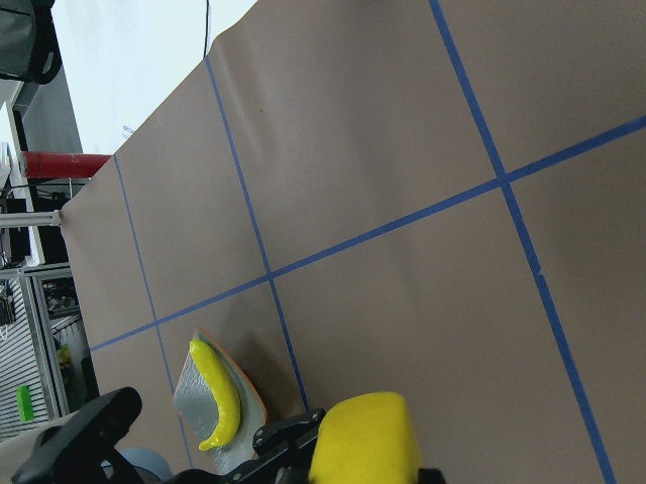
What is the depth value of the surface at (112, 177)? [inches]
around 42.9 in

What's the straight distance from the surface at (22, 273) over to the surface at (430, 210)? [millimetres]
around 1784 mm

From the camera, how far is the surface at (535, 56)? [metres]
around 0.458 m

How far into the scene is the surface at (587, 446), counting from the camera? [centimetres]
around 46.2 cm

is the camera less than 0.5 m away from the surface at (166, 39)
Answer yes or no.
no

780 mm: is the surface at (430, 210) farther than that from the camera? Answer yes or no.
no

